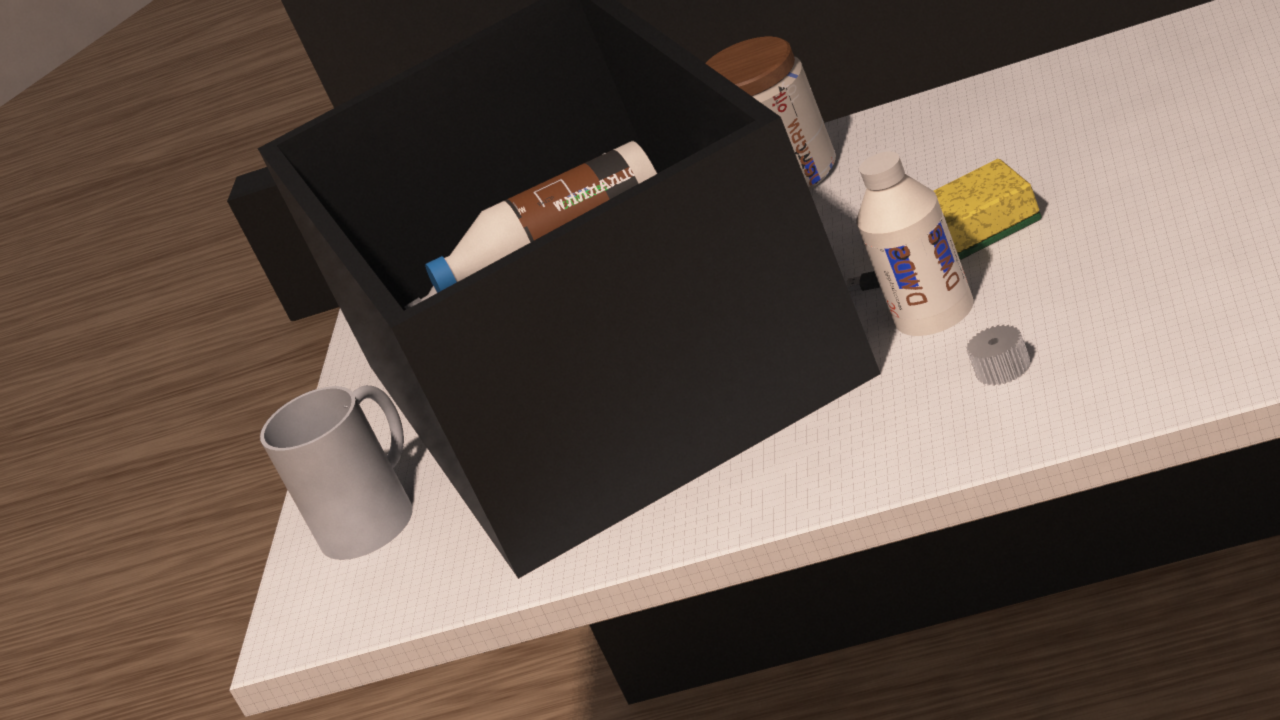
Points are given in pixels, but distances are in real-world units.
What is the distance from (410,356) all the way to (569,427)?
0.431 feet

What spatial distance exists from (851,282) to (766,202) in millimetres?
214

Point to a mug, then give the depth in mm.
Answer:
[340,469], 1792 mm

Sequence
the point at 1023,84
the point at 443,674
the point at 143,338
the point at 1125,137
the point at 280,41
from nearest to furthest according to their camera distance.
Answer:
the point at 1125,137, the point at 1023,84, the point at 443,674, the point at 143,338, the point at 280,41

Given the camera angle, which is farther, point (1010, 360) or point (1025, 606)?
point (1025, 606)

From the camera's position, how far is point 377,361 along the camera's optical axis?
194.2 cm

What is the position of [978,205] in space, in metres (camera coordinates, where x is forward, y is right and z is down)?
(1.852, 0.255, -0.116)

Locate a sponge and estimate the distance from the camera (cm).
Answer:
[986, 206], 184.9 cm

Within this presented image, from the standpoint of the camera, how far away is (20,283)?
4388 mm

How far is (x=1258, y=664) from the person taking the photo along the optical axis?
7.969ft

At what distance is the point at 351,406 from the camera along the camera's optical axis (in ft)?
5.904

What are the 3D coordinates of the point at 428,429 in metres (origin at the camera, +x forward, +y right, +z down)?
(1.795, -0.154, 0.051)

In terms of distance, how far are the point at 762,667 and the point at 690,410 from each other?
103.1 cm

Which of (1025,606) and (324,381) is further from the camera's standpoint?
(1025,606)

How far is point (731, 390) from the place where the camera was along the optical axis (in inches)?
68.21

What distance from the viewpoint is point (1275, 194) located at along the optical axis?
1776 mm

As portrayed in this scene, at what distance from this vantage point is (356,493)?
1.805 meters

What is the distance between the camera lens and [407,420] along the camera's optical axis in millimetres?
1973

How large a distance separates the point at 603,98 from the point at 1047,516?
2.633 feet
